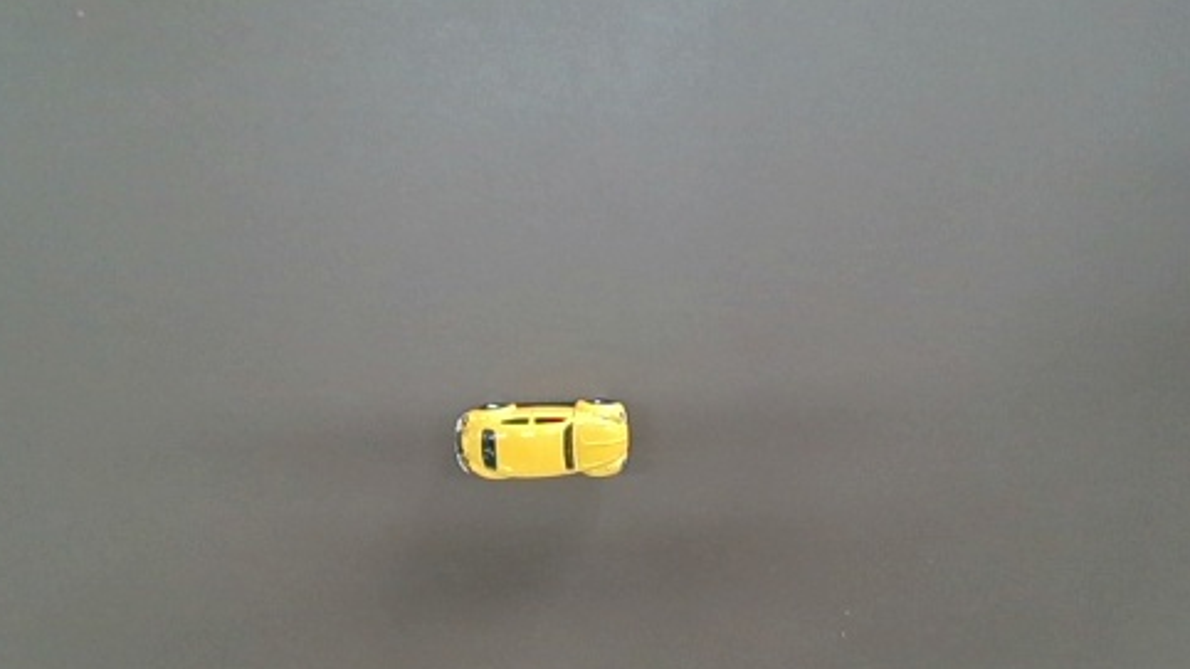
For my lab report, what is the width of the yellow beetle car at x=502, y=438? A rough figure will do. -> 5 cm
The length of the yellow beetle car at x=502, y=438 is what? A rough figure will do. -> 11 cm
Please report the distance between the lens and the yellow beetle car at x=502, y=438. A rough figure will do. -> 59 cm
